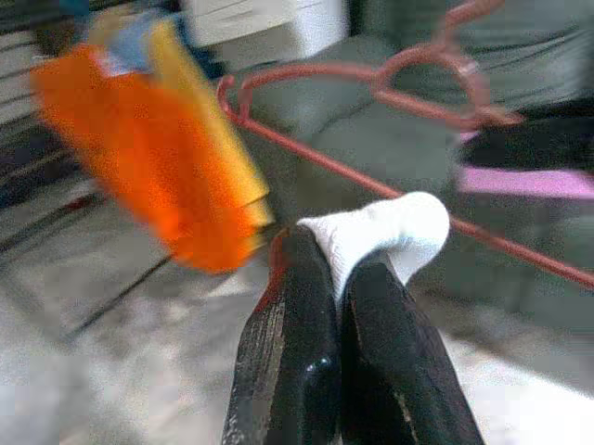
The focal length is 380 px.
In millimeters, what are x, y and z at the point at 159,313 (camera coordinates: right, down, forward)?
(-417, 272, 1108)

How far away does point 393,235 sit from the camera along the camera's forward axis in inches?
3.32

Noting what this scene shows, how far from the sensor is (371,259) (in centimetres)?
7.8

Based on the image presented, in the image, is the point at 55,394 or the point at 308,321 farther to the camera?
the point at 55,394

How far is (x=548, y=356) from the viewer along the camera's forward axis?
0.85 meters

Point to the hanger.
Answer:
(390, 87)

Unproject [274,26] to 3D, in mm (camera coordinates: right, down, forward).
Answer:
(-70, -524, 1003)

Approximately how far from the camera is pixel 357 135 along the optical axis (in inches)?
36.15

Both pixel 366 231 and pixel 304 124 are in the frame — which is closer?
pixel 366 231

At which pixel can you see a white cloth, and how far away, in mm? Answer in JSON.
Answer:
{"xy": [380, 231], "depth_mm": 82}

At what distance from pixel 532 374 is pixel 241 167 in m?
0.79

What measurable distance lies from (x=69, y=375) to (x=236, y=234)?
627 mm

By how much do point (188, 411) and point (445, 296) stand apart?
0.69 meters

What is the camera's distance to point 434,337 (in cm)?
6.3

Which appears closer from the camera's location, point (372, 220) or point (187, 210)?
point (372, 220)

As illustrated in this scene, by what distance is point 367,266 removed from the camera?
7.4cm

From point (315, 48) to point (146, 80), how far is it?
575mm

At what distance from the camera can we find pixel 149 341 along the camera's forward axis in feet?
3.38

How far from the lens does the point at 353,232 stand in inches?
3.11
